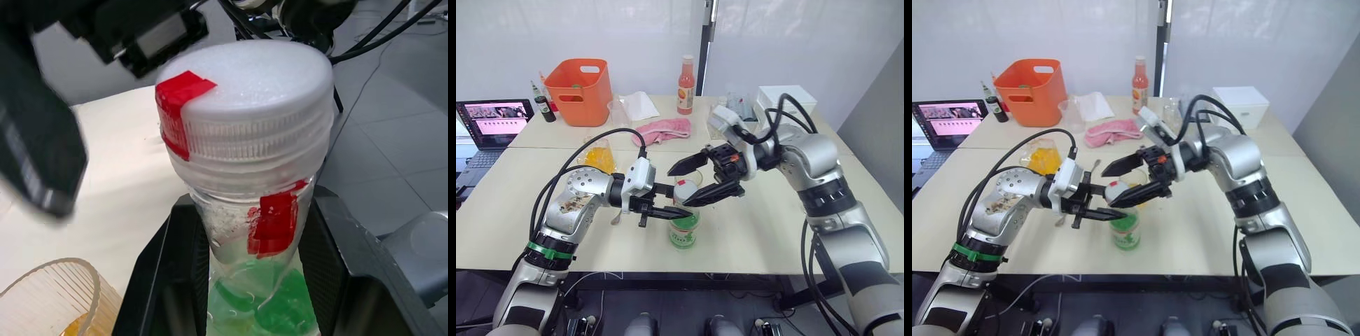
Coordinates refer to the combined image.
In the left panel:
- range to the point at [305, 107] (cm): 5.2
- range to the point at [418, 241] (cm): 33.6
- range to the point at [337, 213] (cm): 6.5
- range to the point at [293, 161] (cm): 5.5
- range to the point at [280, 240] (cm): 6.7
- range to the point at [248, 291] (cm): 8.5
